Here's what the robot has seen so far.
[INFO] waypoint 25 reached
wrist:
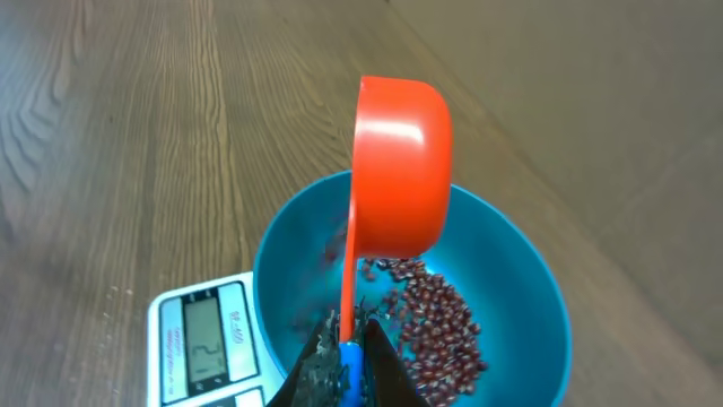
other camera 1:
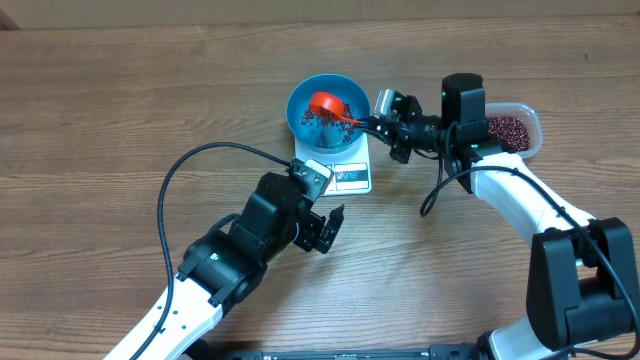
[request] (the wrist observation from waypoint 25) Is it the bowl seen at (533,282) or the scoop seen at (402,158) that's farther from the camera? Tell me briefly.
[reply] The bowl sits farther back.
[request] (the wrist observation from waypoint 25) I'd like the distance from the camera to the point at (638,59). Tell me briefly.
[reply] The camera is 35.3 centimetres from the point at (638,59).
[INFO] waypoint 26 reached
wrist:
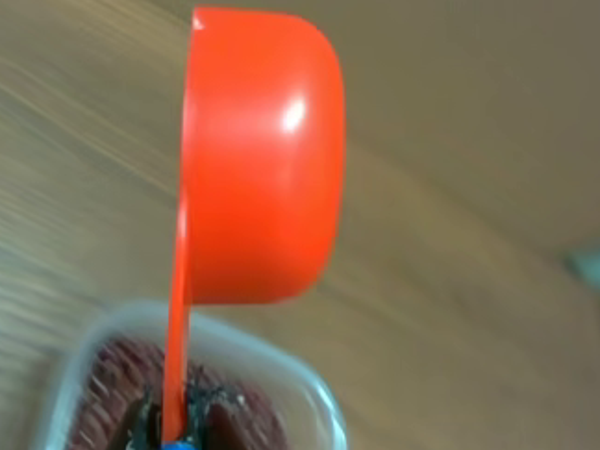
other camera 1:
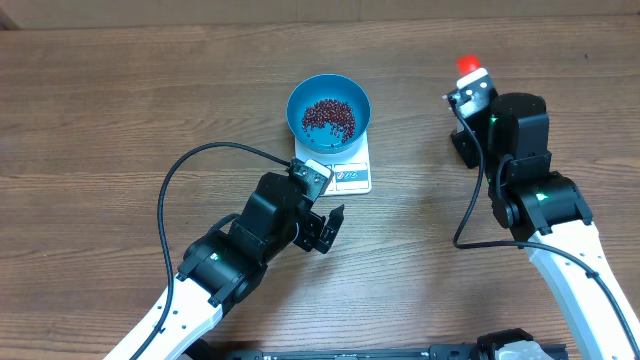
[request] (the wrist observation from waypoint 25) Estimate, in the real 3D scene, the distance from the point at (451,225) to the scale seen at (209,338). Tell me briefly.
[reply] ~17.7 centimetres
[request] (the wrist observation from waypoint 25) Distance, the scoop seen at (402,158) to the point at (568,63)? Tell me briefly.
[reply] It's about 42.9 centimetres.
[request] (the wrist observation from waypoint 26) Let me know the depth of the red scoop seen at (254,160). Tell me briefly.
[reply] The red scoop seen at (254,160) sits about 9.5 centimetres away.
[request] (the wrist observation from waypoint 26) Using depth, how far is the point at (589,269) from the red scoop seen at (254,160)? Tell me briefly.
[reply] roughly 68.8 centimetres
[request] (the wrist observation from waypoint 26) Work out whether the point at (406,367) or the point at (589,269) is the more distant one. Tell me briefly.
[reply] Probably the point at (589,269).
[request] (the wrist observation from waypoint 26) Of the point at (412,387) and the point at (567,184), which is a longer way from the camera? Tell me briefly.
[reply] I think the point at (567,184).
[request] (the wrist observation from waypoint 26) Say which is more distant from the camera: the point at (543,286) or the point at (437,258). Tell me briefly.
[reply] The point at (543,286) is the farther one.
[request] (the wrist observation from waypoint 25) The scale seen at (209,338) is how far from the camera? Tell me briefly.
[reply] About 23.2 centimetres from the camera.
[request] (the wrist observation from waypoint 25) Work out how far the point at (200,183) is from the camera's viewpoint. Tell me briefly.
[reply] Close to 34.4 centimetres.
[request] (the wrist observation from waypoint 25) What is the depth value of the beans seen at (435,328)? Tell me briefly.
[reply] 23.8 centimetres from the camera.
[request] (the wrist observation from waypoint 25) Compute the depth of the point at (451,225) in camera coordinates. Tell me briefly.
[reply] It's roughly 25.9 centimetres from the lens.
